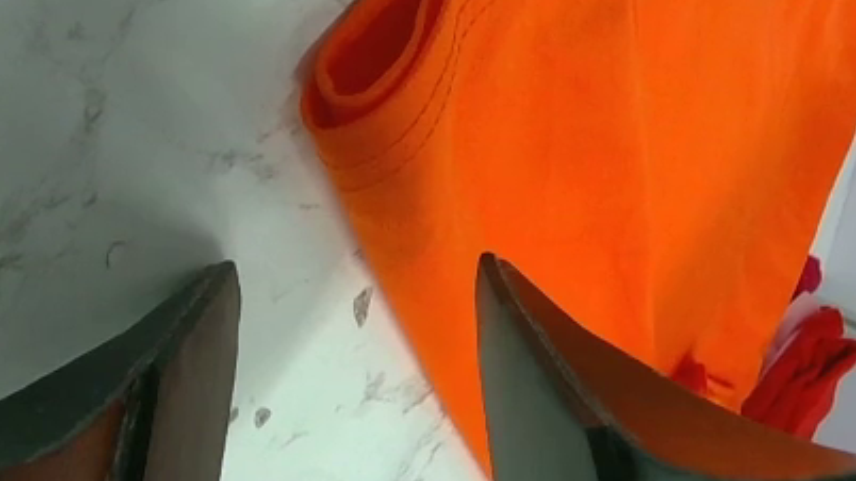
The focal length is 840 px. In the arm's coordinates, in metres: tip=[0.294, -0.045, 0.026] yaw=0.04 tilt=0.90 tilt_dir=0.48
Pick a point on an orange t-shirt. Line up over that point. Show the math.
Orange t-shirt: pixel (597, 81)
Going straight down, the gripper lands at: (278, 244)
Offset right in the image ≈ 0.103 m
Offset up in the image ≈ 0.002 m
Image right, in the arm's axes = (cos(yaw), sin(yaw)) = (cos(0.04), sin(0.04)) = (0.999, 0.040)
Image up, in the arm's axes = (-sin(yaw), cos(yaw)) = (-0.040, 0.999)
Move = offset right × image right + offset up × image up = 0.103 × (0.999, 0.040) + 0.002 × (-0.040, 0.999) = (0.103, 0.006) m
New position = tip + move = (0.294, -0.045) + (0.103, 0.006) = (0.397, -0.039) m
Distance to move = √(0.103² + 0.006²) = 0.103 m
Lined up already (within 0.02 m)? 0.103 ≥ 0.02, so no
